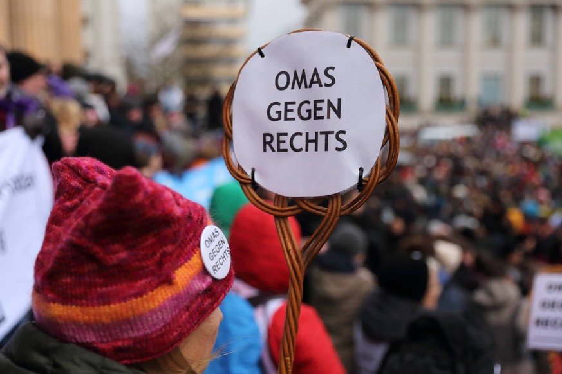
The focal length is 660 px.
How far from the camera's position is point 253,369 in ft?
8.13

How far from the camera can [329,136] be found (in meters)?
1.64

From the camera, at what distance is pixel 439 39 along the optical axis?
5722 centimetres

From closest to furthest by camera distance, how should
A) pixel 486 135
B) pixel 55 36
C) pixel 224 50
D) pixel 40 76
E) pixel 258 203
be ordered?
pixel 258 203 < pixel 40 76 < pixel 55 36 < pixel 486 135 < pixel 224 50

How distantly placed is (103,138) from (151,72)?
34.4 m

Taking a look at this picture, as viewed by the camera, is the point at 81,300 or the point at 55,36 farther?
the point at 55,36

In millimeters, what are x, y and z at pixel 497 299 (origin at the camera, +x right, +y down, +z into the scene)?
(1487, 774, 4555)

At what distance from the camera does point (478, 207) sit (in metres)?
13.4

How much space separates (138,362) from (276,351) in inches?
48.0

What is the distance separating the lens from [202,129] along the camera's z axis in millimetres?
13711

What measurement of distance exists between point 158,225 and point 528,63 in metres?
61.4

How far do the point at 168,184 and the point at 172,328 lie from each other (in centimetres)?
303

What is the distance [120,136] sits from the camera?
3633 millimetres

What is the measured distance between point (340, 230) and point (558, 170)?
766 inches

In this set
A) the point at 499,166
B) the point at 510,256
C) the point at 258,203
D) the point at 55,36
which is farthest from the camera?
the point at 499,166

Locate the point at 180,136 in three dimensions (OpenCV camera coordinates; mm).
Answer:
(-866, -436, 5730)

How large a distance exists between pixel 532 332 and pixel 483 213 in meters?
8.36

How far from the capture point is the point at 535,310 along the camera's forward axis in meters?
3.97

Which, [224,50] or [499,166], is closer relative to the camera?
[499,166]

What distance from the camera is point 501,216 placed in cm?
1151

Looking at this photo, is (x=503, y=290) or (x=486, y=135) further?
(x=486, y=135)

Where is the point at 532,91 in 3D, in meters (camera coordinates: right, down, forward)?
(21.93, -8.33, 57.91)

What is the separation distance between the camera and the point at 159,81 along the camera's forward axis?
35.9m
